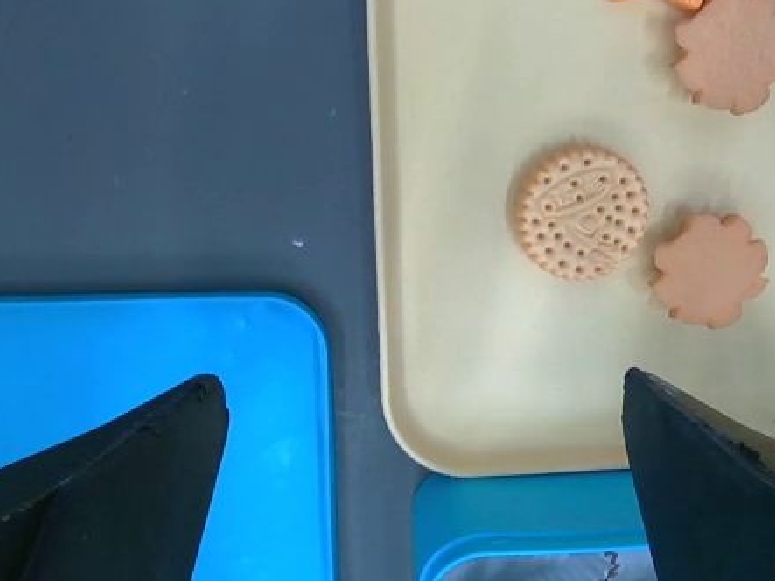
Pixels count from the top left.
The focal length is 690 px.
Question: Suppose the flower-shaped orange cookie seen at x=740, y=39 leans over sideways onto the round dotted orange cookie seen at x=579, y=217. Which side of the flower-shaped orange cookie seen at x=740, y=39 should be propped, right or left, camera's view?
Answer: Left.

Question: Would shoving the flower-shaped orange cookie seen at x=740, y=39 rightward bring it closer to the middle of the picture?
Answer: No.

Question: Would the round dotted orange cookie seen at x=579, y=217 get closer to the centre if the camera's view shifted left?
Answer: No.

